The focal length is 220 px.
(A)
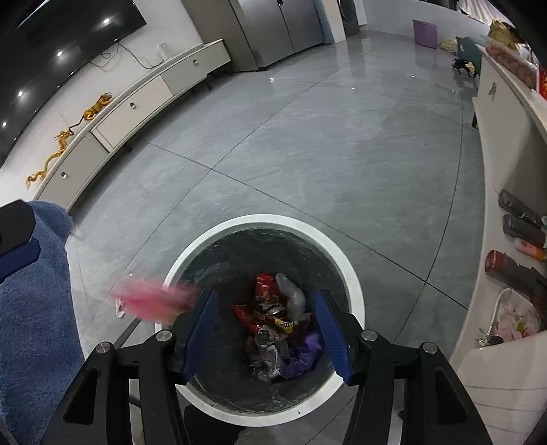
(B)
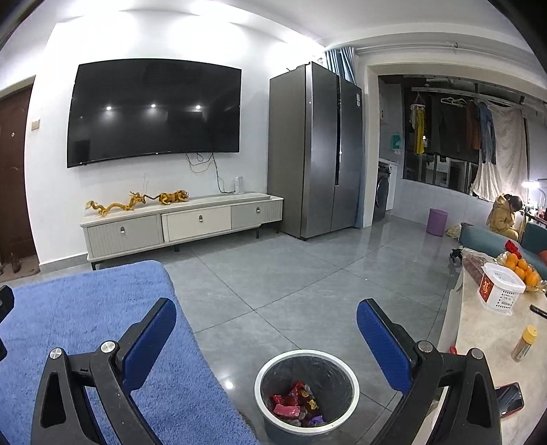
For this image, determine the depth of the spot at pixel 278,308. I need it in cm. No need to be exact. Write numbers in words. One hundred nine centimetres
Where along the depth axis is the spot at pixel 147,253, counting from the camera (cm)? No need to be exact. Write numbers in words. One hundred sixty-three centimetres
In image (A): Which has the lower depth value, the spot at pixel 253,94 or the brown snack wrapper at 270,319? The brown snack wrapper at 270,319
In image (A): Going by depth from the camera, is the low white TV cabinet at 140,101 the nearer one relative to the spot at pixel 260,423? No
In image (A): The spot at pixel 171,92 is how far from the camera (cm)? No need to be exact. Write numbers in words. One hundred twenty-four centimetres
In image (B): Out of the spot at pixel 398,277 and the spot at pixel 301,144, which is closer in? The spot at pixel 398,277
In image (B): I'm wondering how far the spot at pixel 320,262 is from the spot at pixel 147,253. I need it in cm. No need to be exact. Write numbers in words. One hundred forty-five centimetres
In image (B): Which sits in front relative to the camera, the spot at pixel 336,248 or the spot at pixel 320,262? The spot at pixel 320,262
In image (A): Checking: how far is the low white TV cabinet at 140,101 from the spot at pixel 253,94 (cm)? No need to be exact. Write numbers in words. Seventy-seven centimetres
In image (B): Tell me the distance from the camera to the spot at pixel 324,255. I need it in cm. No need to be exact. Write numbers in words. One hundred eighty-two centimetres
